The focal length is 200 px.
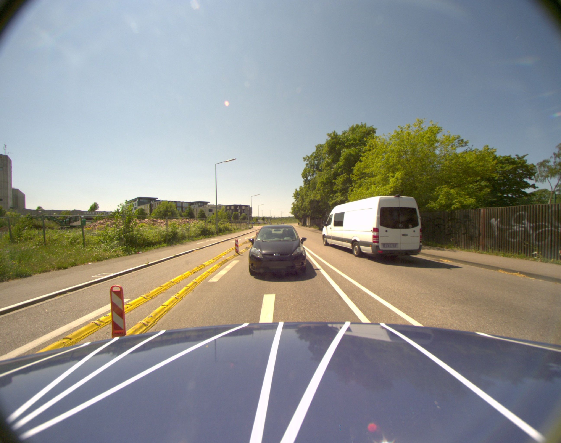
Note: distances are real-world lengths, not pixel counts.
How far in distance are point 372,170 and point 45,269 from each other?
17.4 meters

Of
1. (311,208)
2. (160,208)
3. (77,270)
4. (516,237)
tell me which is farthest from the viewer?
(160,208)

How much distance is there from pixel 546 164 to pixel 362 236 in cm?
7276

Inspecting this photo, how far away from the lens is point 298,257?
5571 millimetres

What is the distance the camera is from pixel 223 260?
29.4 ft

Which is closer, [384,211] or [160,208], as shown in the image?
[384,211]

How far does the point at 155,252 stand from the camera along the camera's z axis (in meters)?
11.1

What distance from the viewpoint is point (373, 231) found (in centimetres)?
747

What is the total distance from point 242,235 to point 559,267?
2392 centimetres

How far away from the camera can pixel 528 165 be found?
40.6m

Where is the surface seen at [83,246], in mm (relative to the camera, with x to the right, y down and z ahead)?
(-10756, 1246, 10673)

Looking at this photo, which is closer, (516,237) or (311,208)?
(516,237)

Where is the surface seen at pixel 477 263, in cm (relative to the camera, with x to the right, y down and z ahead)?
(750, 152, 755)

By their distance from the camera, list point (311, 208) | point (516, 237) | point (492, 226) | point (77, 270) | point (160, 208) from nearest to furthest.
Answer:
point (77, 270)
point (516, 237)
point (492, 226)
point (311, 208)
point (160, 208)

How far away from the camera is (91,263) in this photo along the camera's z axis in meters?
7.74

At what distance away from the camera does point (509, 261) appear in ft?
24.9

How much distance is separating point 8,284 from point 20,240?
1368 centimetres

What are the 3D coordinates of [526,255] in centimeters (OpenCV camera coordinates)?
(937, 122, 754)

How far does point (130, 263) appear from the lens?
8.23m

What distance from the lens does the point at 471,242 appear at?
963 centimetres

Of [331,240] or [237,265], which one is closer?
[237,265]

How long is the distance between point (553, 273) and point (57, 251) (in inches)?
810

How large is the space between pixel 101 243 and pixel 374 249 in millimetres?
12765
